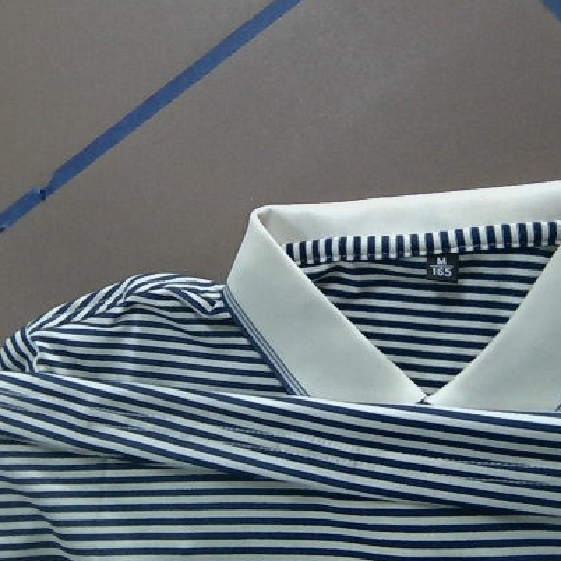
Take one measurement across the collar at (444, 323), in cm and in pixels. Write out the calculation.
Real span ≈ 9.6 cm
Edge pixels: (433, 194), (452, 405)
Apparent span = √((452 − 433)² + (405 − 194)²) = 212 px
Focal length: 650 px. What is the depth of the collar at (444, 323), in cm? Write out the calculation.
Depth = focal length × real span ÷ apparent span = 650 × 9.6 ÷ 212 = 29.4 cm
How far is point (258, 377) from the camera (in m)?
0.300
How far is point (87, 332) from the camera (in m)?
0.316
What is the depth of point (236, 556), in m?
0.281
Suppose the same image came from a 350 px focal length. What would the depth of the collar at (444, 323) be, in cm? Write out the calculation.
Depth = focal length × real span ÷ apparent span = 350 × 9.6 ÷ 212 = 15.8 cm
